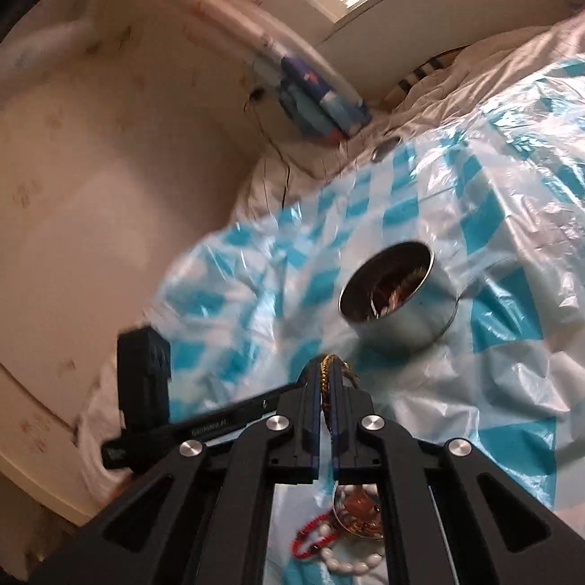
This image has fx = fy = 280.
- What does the shiny metal cup measure across?
- Roughly 8.6 centimetres.
- Distance, the blue-checked sheet located at [547, 202] to the shiny metal cup located at [419, 319]?
- Roughly 15.7 centimetres.
